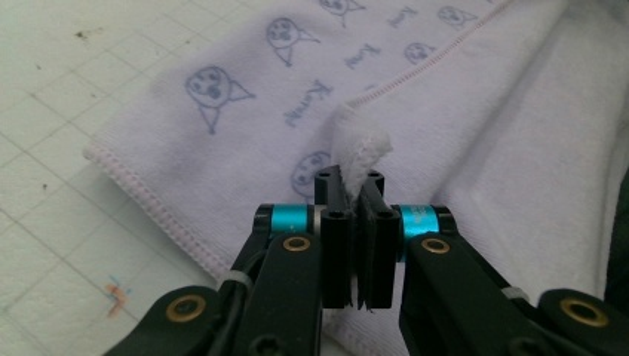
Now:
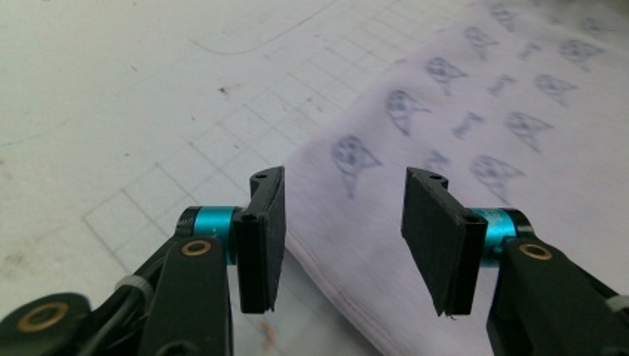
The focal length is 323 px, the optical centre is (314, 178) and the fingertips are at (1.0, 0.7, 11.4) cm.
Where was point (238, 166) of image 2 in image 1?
[93, 117]
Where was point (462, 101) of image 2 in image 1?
[357, 33]
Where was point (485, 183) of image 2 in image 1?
[373, 112]
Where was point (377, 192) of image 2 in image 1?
[246, 126]
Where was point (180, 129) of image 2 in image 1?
[19, 80]
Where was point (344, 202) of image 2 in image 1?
[201, 137]
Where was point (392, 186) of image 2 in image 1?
[266, 119]
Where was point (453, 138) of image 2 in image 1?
[343, 68]
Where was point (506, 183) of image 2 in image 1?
[395, 112]
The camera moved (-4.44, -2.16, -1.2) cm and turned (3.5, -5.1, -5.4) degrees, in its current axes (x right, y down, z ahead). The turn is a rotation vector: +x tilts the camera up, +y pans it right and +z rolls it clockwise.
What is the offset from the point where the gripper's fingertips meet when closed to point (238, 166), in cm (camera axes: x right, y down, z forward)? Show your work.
Same point in image 1: (93, 117)
Lens distortion: small
Corrected for the turn = (93, 117) rotated by (-3.5, 5.1, 5.4) degrees = (140, 122)
Disparity in x = 140 - 238 = -98 px
Pixels from centre = 140 - 314 = -174 px
Depth = (focal length * move right - pixels from centre * move ahead) / disparity = (323 * (-4.44) - (-174) * (-1.2)) / (-98) = (-1434.12 - 208.8) / (-98) = -1642.92 / (-98) = 16.8 cm
Right of the camera = (x - centre x) * depth / focal length = (238 - 314) * 16.8 / 323 = -4.0 cm
Down from the camera = (y - centre y) * depth / focal length = (166 - 178) * 16.8 / 323 = -0.6 cm
Offset = (right, down, depth) - fingertips = (-4.0, -0.6, 16.8) - (1.0, 0.7, 11.4) = (-5.0, -1.3, 5.4) cm
If I closed now, would that point be between the fingertips? no
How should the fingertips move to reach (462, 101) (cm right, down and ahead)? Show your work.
Same point in image 1: (357, 33)
Lens distortion: small
Corrected for the turn = (357, 33) rotated by (-3.5, 5.1, 5.4) degrees = (398, 60)
Disparity in x = 398 - 462 = -64 px
Pixels from centre = 398 - 314 = 84 px
Depth = (focal length * move right - pixels from centre * move ahead) / disparity = (323 * (-4.44) - 84 * (-1.2)) / (-64) = (-1434.12 - (-100.8)) / (-64) = -1333.32 / (-64) = 20.8 cm
Right of the camera = (x - centre x) * depth / focal length = (462 - 314) * 20.8 / 323 = 9.5 cm
Down from the camera = (y - centre y) * depth / focal length = (101 - 178) * 20.8 / 323 = -5.0 cm
Offset = (right, down, depth) - fingertips = (9.5, -5.0, 20.8) - (1.0, 0.7, 11.4) = (8.5, -5.7, 9.4) cm
If I closed now, would that point be between the fingertips? no
